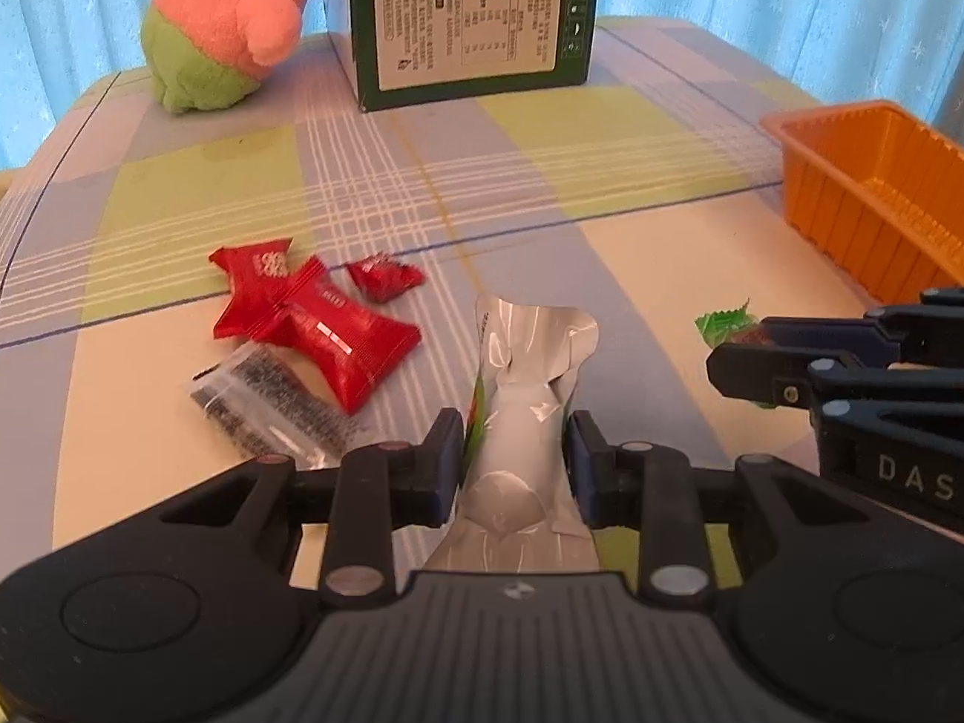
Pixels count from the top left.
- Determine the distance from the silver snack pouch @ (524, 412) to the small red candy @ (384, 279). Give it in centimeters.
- 13.5 centimeters
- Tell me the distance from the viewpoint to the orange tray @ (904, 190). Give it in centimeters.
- 38.7 centimeters
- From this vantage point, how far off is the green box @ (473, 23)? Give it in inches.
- 15.4 inches
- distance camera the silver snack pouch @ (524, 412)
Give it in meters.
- 0.143 meters
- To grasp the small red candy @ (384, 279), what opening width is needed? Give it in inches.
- 1.1 inches
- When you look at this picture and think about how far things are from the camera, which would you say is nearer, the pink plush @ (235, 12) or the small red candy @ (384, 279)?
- the small red candy
